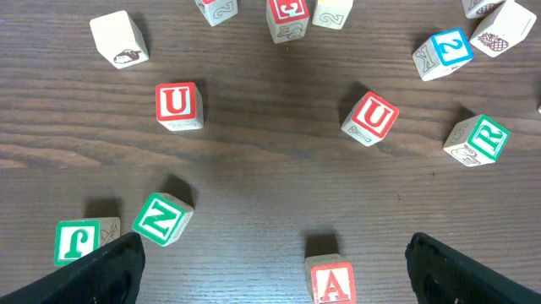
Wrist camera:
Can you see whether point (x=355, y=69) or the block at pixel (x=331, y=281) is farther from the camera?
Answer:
Point (x=355, y=69).
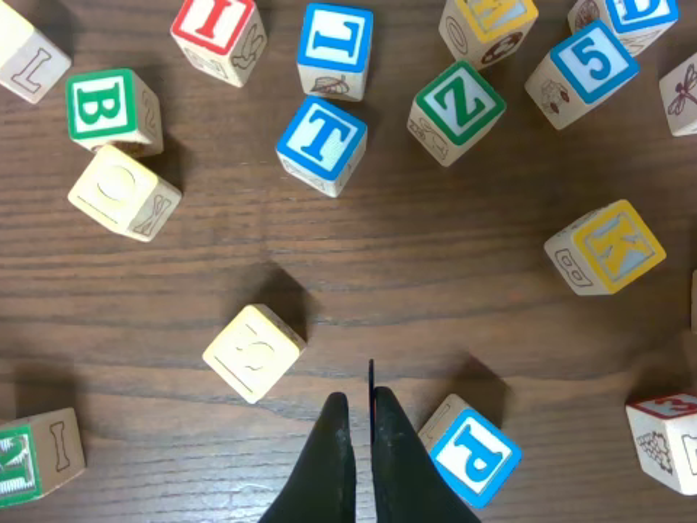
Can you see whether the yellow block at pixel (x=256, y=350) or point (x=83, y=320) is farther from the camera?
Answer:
Point (x=83, y=320).
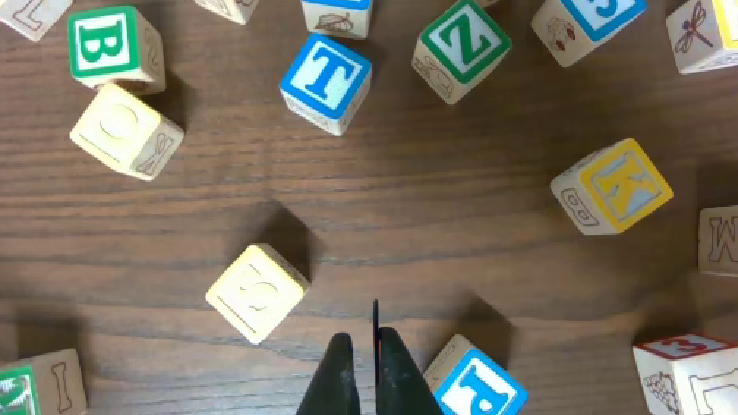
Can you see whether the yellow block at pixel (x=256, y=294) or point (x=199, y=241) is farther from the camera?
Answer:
Point (x=199, y=241).
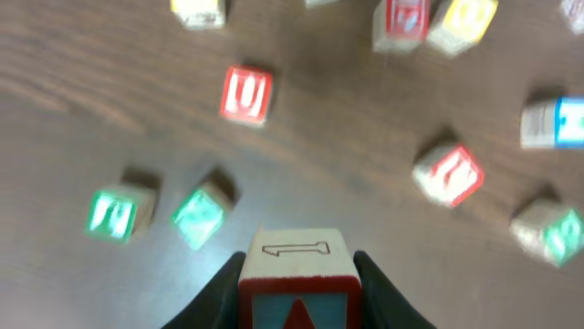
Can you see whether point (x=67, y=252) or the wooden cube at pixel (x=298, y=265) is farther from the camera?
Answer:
Point (x=67, y=252).
